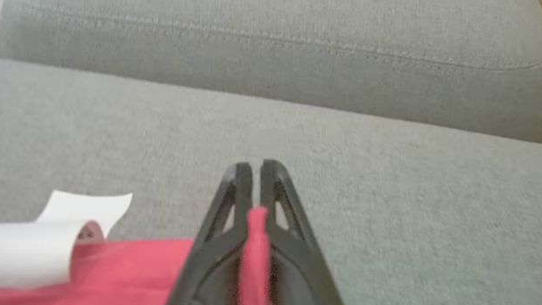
In the depth comparison of the point at [109, 56] and the point at [165, 213], the closer one is the point at [165, 213].
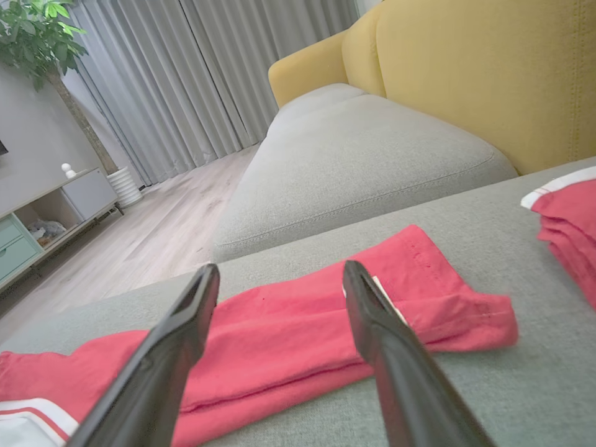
In the depth comparison of the point at [266, 25] and the point at [69, 214], the closer one is the point at [69, 214].
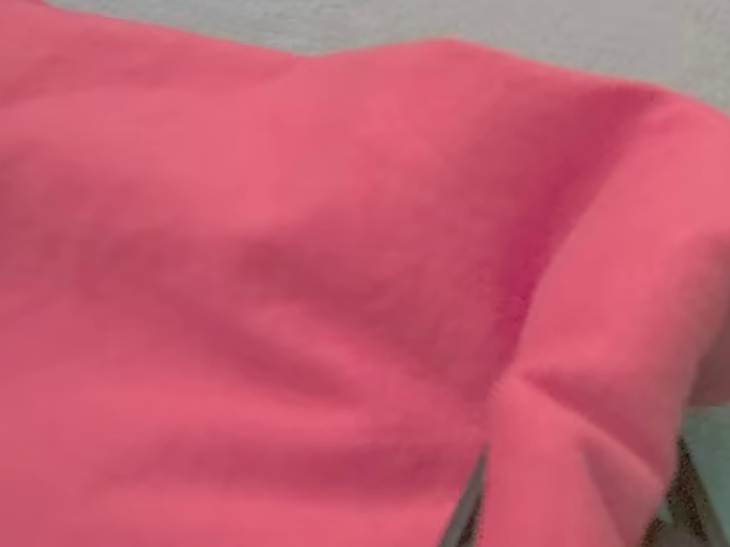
In the depth comparison of the point at [539, 231] and the point at [37, 266], the closer one is the point at [539, 231].
